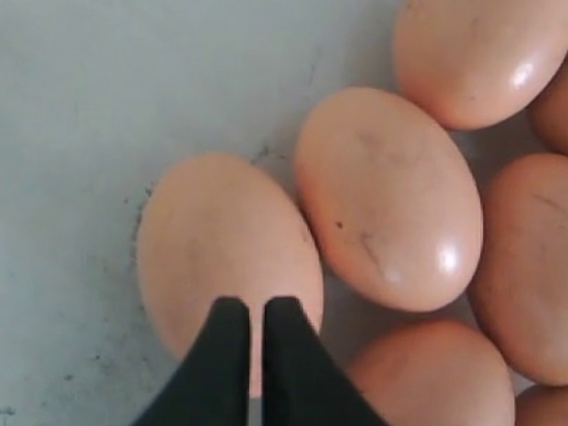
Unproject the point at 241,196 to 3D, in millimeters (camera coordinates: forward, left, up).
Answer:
(158, 10, 4)

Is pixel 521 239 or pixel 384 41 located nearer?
pixel 521 239

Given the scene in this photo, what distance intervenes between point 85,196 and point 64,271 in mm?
21

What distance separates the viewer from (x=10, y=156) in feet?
0.617

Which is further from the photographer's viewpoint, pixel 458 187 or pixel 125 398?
pixel 125 398

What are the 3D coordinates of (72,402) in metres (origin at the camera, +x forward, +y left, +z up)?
(0.192, 0.057, -0.051)

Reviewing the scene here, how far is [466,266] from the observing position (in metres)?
0.167

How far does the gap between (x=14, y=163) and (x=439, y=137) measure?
0.113 metres

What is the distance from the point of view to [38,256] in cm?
19.0

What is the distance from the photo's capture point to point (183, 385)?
0.291 feet

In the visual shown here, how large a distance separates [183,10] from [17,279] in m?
0.088

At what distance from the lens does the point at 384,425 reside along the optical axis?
3.19 inches

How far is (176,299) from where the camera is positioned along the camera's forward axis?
0.516ft

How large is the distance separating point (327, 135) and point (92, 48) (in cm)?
7.5

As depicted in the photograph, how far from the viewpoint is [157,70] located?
0.643ft

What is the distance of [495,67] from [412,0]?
0.027 m

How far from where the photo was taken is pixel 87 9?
0.192 metres

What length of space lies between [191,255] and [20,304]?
0.063 meters

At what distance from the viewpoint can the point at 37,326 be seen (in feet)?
0.622

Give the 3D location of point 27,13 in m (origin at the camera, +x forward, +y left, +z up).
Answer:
(0.189, 0.071, 0.055)

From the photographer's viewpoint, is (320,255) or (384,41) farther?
(384,41)
